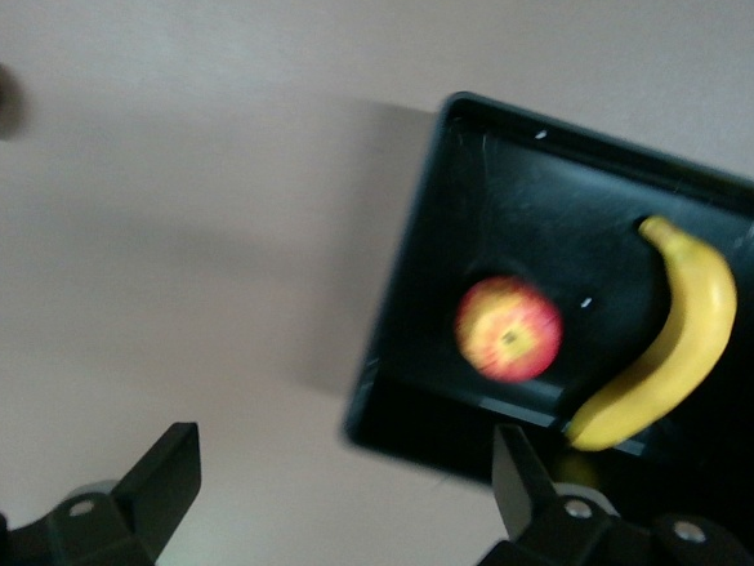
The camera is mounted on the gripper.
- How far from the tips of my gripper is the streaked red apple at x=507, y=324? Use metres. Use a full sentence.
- Distance from the claw tips to the streaked red apple at x=507, y=324 is estimated at 0.205 m.
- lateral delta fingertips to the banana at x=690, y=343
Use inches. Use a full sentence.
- To be in line with the banana at x=690, y=343, the fingertips should slide 9.4 in right.
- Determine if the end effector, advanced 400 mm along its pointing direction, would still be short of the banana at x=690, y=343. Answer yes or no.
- No.
